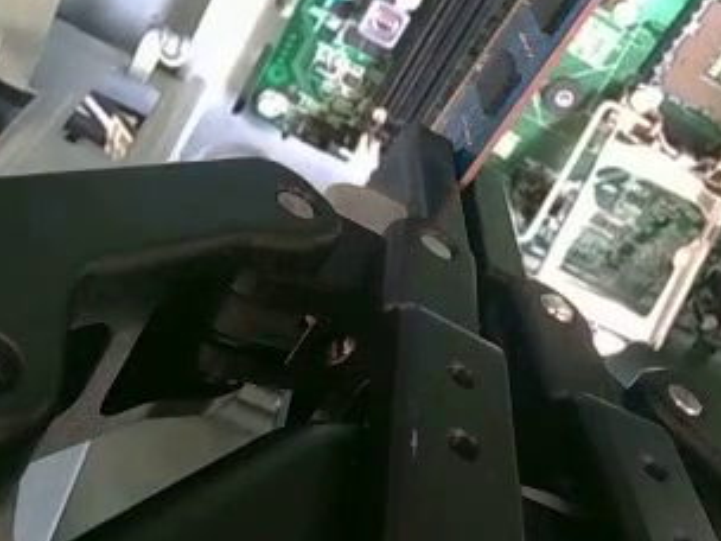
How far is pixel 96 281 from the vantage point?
3.34 inches

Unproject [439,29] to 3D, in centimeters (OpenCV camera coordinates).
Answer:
(2.2, -6.6, 25.2)

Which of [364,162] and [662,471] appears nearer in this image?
[662,471]

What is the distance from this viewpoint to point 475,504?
7.6 cm

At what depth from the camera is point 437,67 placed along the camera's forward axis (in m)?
0.258

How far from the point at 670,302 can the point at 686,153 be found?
46 mm

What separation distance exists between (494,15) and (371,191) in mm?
130

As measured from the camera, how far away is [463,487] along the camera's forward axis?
7.7 cm

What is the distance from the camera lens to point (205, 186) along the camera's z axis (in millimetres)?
102

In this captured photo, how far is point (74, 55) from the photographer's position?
0.253 metres

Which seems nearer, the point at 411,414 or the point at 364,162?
the point at 411,414

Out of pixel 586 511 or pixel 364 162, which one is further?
pixel 364 162

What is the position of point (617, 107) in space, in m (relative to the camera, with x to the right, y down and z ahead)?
(0.075, -0.047, 0.267)

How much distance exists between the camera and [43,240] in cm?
8.4

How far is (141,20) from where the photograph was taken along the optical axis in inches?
10.79

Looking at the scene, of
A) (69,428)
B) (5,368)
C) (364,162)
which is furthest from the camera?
(364,162)

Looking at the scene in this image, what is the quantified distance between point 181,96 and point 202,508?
0.214m

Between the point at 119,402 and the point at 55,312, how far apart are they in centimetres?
2.6

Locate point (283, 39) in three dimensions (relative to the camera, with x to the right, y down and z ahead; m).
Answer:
(-0.021, -0.065, 0.262)

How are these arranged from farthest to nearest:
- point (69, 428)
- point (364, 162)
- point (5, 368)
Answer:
point (364, 162) → point (69, 428) → point (5, 368)

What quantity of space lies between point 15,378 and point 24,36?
0.557 feet

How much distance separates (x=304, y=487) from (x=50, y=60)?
19.6 centimetres

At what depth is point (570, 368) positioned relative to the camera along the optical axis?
10.9cm
